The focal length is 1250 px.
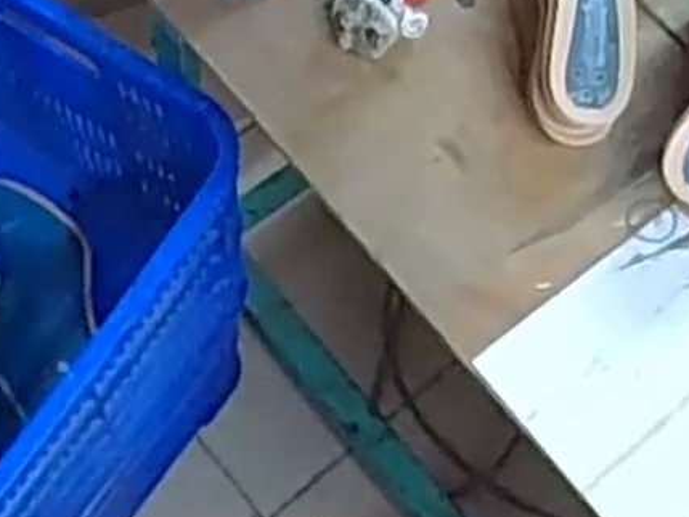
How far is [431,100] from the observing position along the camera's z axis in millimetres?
781

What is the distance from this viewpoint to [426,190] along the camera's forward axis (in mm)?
759

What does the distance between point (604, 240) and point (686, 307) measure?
0.203 ft

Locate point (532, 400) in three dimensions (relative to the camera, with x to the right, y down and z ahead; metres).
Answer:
(0.107, 0.080, 0.713)

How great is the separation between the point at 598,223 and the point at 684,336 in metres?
0.08

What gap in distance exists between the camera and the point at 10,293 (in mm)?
1142

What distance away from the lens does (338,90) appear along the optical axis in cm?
77.5

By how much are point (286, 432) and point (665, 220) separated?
31.69 inches

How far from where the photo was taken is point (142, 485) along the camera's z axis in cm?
140.8

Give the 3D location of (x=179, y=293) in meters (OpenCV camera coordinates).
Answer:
(-0.132, 0.027, 0.996)

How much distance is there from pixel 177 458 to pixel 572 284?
0.83 m

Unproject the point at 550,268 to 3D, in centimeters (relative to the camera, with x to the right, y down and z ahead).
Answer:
(12.2, 0.6, 74.1)

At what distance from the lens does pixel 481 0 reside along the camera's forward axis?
0.81m

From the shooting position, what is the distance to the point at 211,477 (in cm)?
146.7

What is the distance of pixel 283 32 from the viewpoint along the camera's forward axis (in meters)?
0.79

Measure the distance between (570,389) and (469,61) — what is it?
22.1 centimetres

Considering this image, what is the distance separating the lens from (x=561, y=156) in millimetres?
772
